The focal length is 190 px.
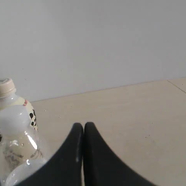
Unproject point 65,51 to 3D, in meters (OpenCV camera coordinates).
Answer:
(-0.089, -0.136, 0.614)

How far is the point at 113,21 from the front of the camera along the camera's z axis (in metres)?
0.588

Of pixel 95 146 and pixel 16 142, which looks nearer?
pixel 95 146

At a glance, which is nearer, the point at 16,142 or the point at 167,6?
the point at 16,142

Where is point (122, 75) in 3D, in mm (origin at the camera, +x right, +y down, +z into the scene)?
(106, -62, 689)

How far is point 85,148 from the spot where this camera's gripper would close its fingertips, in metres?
0.019

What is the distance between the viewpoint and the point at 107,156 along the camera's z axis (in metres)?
0.082

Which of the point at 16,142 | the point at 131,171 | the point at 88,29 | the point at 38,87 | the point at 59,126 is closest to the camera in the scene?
the point at 131,171

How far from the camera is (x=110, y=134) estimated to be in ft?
1.525

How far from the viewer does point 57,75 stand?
0.651 m

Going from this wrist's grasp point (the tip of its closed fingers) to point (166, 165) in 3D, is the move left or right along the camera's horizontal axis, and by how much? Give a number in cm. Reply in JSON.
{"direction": "right", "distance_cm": 14.0}

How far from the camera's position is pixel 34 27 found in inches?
22.22

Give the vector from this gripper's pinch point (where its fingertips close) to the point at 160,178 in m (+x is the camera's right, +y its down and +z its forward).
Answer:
(0.121, 0.119, 0.220)

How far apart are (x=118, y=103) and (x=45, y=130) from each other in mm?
235

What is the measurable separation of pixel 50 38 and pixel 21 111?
0.432m

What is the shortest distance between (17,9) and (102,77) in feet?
1.127

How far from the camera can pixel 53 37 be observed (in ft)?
1.922

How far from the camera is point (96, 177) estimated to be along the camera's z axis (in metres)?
0.067

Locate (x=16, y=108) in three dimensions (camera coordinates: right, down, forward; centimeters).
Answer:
(-8.3, 1.7, 20.5)

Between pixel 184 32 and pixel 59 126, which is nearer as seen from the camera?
pixel 59 126

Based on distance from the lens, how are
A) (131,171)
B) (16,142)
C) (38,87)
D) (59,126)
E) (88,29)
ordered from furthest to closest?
(38,87)
(88,29)
(59,126)
(16,142)
(131,171)

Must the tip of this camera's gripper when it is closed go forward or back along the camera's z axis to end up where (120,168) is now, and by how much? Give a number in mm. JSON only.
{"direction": "back", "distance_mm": 48}

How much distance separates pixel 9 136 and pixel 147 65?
577 mm

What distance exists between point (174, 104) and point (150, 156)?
0.225 m

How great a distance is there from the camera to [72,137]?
98 mm

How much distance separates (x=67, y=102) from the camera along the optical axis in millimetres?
642

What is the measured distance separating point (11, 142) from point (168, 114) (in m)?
0.421
